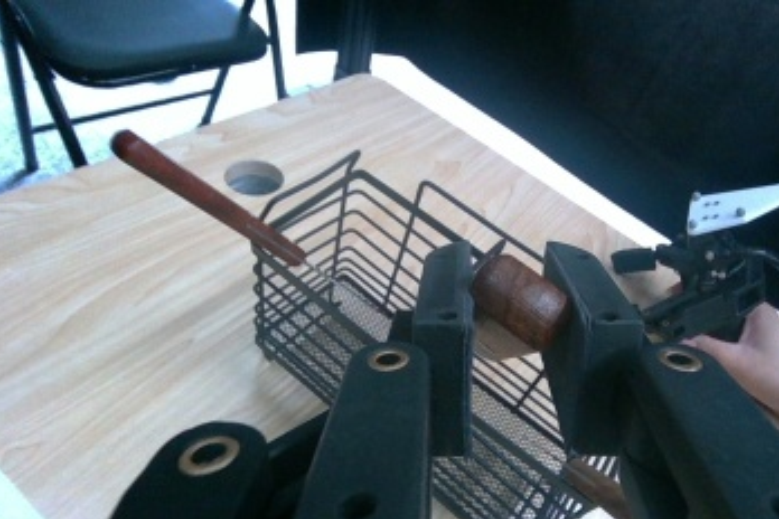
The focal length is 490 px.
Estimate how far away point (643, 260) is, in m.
0.477
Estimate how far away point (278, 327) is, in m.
0.325
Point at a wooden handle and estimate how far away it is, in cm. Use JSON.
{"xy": [522, 300], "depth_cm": 9.0}
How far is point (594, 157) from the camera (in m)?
1.390
